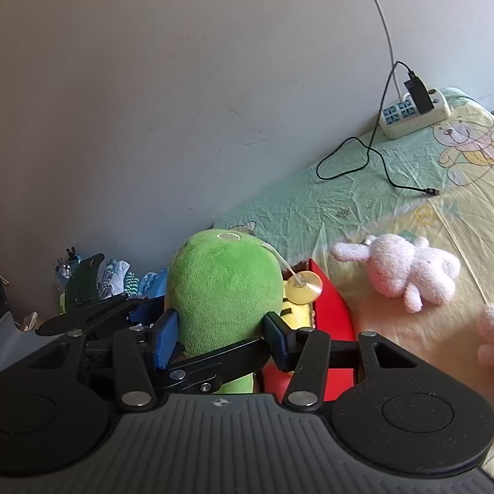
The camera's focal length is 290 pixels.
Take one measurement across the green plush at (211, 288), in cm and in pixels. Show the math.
Real size ≈ 6.4 cm
Edge pixels: (167, 305), (278, 264)
Apparent size = √((278 − 167)² + (305 − 264)²) = 118 px
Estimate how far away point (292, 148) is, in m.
0.641
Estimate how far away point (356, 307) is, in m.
0.358
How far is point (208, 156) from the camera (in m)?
0.693
